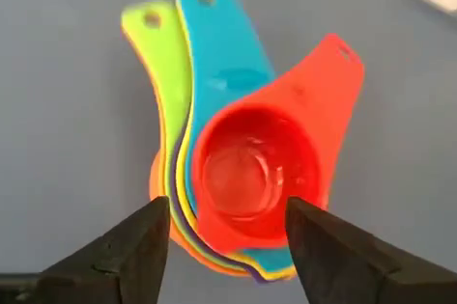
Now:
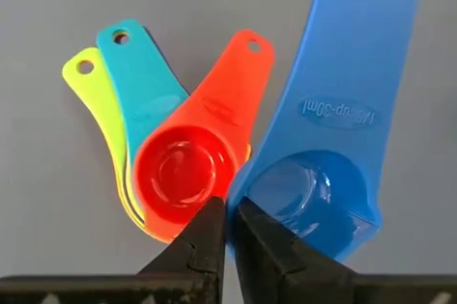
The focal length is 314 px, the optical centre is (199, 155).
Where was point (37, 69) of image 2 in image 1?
[77, 25]
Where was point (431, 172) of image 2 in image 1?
out of view
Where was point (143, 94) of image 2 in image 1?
[223, 61]
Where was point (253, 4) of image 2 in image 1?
[318, 35]
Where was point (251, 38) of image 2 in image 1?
[344, 44]
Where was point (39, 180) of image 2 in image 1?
[36, 154]
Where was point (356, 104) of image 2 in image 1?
out of view
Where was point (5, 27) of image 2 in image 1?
out of view
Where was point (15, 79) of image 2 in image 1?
[48, 28]
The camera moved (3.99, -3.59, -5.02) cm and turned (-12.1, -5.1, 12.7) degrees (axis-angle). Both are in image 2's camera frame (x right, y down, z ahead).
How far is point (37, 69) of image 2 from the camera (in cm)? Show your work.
Same point in image 1: (77, 25)
Lens distortion: small
Without the rotation = (77, 25) rotated by (12.1, 5.1, -12.7) degrees = (62, -23)
Parallax in y = -23 − 69 = -92 px
Pixels from centre = -23 − 155 = -178 px
Depth = (focal length × move down − pixels from centre × move ahead) / parallax = (314 × (-3.59) − (-178) × (-5.02)) / (-92) = (-1127.26 − 893.56) / (-92) = -2020.82 / (-92) = 22.0 cm
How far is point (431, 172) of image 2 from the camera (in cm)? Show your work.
Same point in image 1: out of view, so can't triangulate
Depth by eye ≈ 30.1 cm
